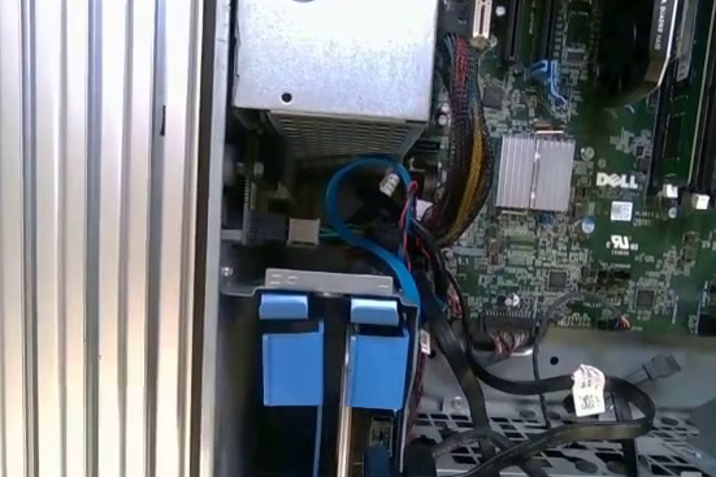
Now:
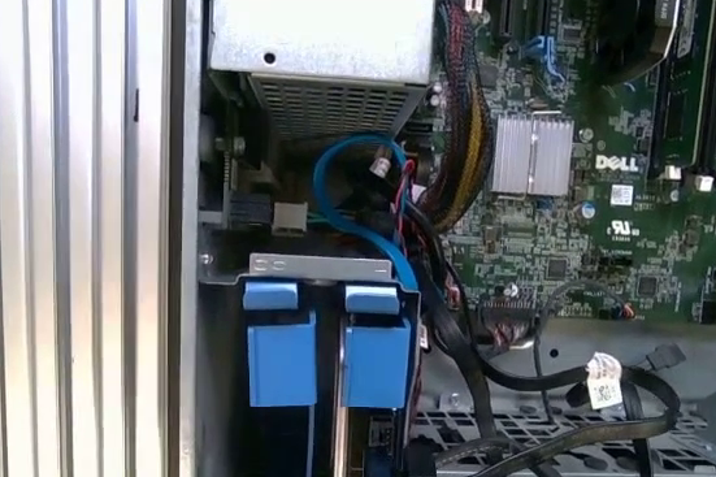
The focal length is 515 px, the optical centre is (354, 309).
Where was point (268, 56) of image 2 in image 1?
[285, 96]
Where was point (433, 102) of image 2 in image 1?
[441, 121]
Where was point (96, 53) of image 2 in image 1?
[127, 73]
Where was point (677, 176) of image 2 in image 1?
[674, 194]
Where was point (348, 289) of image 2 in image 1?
[354, 302]
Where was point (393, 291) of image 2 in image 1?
[393, 305]
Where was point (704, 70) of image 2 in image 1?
[701, 95]
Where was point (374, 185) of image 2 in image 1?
[382, 201]
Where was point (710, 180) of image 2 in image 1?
[706, 198]
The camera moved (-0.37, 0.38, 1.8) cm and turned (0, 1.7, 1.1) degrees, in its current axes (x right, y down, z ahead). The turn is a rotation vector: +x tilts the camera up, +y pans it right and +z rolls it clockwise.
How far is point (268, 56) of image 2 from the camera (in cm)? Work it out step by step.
Same point in image 1: (285, 96)
Lens distortion: small
Corrected for the turn = (285, 96) rotated by (0, -1.7, -1.1) degrees = (265, 97)
Disparity in y = 97 - 56 = 41 px
Pixels from centre = 97 - 309 = -212 px
Depth = (focal length * move down - pixels from centre * move ahead) / disparity = (515 * 0.38 - (-212) * 1.8) / 41 = (195.7 - (-381.6)) / 41 = 577.3 / 41 = 14.1 cm
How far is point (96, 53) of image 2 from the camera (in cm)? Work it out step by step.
Same point in image 1: (127, 73)
Lens distortion: small
Corrected for the turn = (127, 73) rotated by (0, -1.7, -1.1) degrees = (104, 74)
Disparity in y = 74 - 53 = 21 px
Pixels from centre = 74 - 309 = -235 px
Depth = (focal length * move down - pixels from centre * move ahead) / disparity = (515 * 0.38 - (-235) * 1.8) / 21 = (195.7 - (-423)) / 21 = 618.7 / 21 = 29.5 cm
